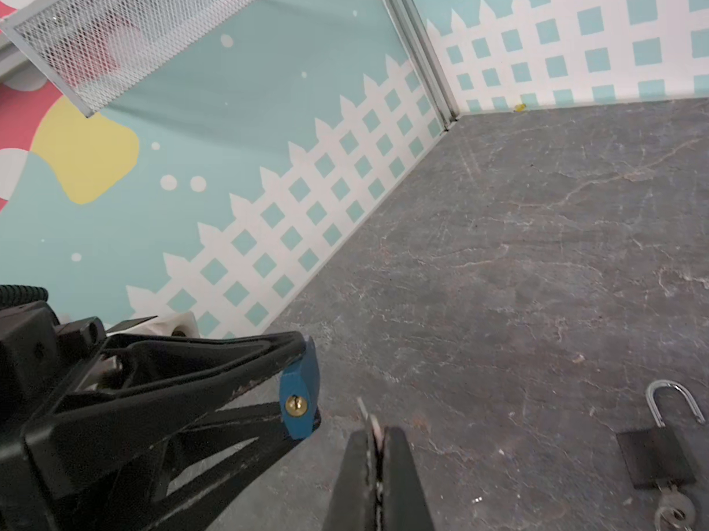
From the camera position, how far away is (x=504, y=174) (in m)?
0.51

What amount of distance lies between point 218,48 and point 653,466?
2.046 ft

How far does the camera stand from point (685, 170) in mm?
349

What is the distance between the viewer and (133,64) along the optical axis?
38.0 cm

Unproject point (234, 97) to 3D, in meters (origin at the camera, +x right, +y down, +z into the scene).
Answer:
(-0.173, -0.231, 0.565)

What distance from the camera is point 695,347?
0.26 metres

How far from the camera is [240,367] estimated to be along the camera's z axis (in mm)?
142

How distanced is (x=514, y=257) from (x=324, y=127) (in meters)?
0.39

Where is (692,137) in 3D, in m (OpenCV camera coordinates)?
(0.348, -0.124, 0.368)

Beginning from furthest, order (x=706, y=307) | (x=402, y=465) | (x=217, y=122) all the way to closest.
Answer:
(x=217, y=122) → (x=706, y=307) → (x=402, y=465)

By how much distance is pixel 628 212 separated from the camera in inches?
14.08

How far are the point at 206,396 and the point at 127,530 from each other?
1.60 inches

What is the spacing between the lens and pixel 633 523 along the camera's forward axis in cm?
22.5

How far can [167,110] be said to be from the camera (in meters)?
0.53

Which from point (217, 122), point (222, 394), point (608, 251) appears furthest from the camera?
point (217, 122)

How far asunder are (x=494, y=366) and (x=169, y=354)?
0.27 metres

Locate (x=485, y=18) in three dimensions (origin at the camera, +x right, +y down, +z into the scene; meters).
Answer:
(0.205, -0.363, 0.570)

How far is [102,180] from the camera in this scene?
0.51 m

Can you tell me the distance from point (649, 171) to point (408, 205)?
0.31 m

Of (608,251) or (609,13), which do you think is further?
(609,13)

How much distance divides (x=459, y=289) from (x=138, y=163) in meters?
0.44

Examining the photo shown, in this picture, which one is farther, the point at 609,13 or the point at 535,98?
the point at 535,98

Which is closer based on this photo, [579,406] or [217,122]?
[579,406]
